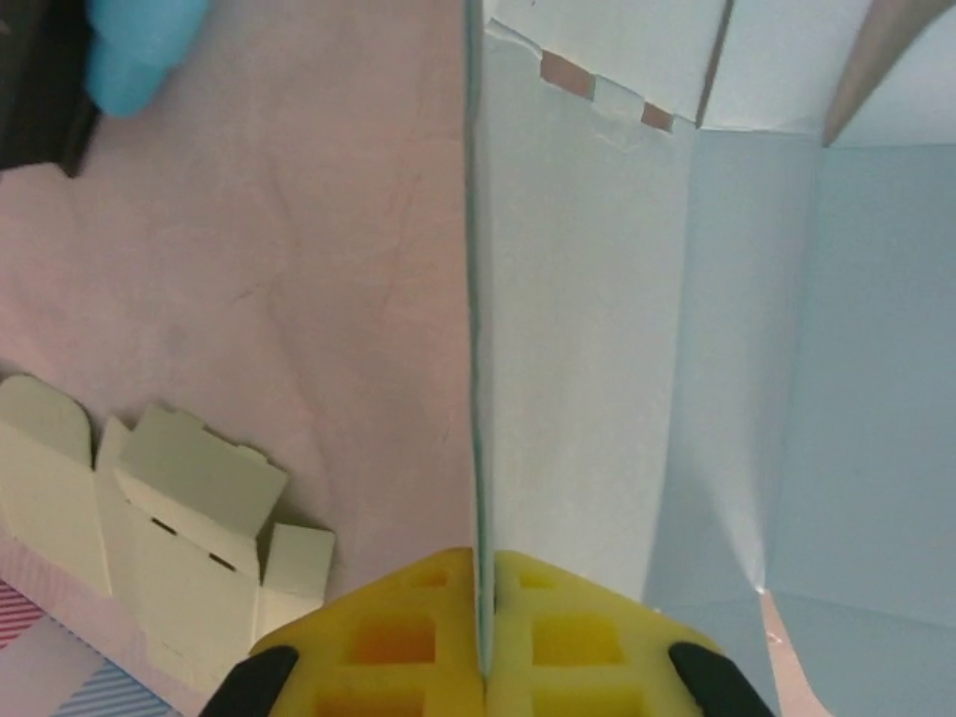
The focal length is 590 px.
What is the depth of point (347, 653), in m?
0.065
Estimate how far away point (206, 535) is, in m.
0.335
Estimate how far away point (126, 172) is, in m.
0.272
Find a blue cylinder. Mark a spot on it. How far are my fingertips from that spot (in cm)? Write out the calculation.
Where the fingertips would meet: pixel (480, 581), depth ≈ 9.3 cm
Blue cylinder: pixel (144, 38), depth ≈ 20.2 cm
Forward = object depth - fingertip depth = 20.2 - 9.3 = 10.9 cm
Right of the fingertips ≈ -11.5 cm
Down from the fingertips ≈ -14.7 cm
Distance = sqrt(forward^2 + right^2 + down^2) = sqrt(10.9^2 + (-11.5)^2 + (-14.7)^2) = 21.6 cm
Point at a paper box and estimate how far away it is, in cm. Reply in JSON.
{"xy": [714, 295], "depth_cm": 18.5}
